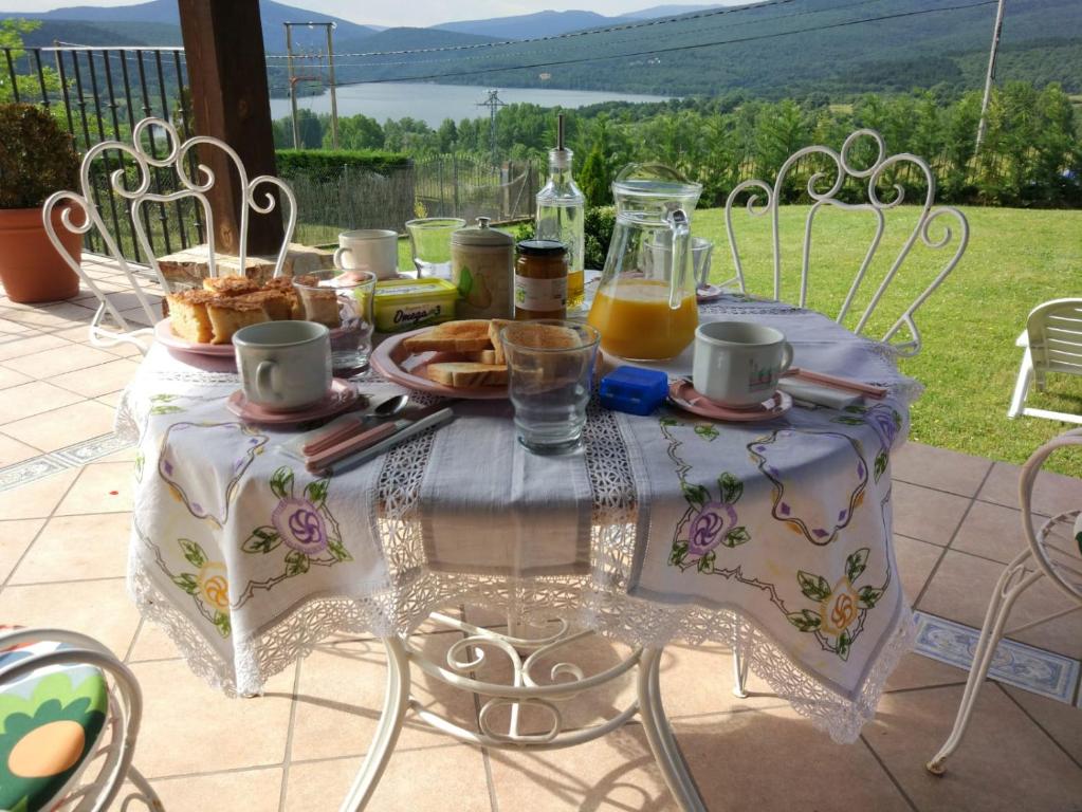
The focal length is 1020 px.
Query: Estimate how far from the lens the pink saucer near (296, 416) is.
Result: ~109.8 centimeters
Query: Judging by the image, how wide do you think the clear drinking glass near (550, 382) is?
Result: ~8.4 centimeters
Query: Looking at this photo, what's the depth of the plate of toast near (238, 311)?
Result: ~129.2 centimeters
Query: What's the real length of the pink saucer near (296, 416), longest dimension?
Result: ~13.8 centimeters
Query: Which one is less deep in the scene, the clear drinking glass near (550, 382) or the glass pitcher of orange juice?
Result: the clear drinking glass
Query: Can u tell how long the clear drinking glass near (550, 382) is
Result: ~13.8 centimeters
